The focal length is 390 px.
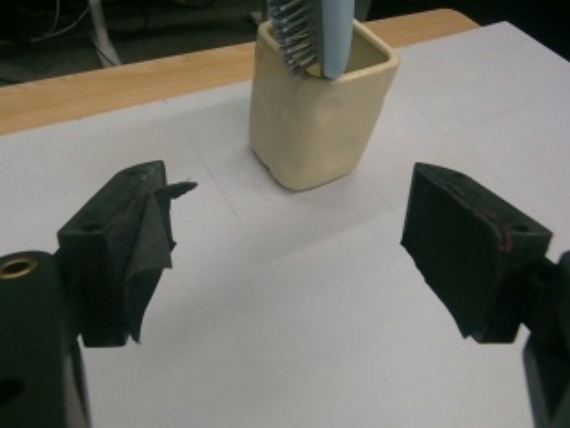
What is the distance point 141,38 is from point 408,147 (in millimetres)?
1612

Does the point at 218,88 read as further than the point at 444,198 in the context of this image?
Yes

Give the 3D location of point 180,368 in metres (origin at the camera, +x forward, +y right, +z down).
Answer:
(0.225, -0.061, 0.091)

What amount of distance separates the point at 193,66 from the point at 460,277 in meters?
0.42

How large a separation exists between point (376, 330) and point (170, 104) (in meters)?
0.27

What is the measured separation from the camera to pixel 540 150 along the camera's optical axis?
1.336ft

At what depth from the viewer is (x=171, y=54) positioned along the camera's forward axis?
159.1 cm

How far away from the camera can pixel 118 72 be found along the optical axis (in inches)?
16.41

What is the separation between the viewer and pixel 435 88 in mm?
451

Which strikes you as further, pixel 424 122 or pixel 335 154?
pixel 424 122

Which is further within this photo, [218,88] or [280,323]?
[218,88]

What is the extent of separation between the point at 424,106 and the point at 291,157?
0.711 ft

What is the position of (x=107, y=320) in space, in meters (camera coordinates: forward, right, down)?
(0.078, -0.037, 0.022)

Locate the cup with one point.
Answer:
(321, 107)

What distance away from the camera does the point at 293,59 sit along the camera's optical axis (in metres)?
0.21

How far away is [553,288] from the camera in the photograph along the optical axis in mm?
74

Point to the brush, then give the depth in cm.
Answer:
[316, 32], 19.8 cm

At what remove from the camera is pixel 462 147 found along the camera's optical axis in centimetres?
39.1

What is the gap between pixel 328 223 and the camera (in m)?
0.31
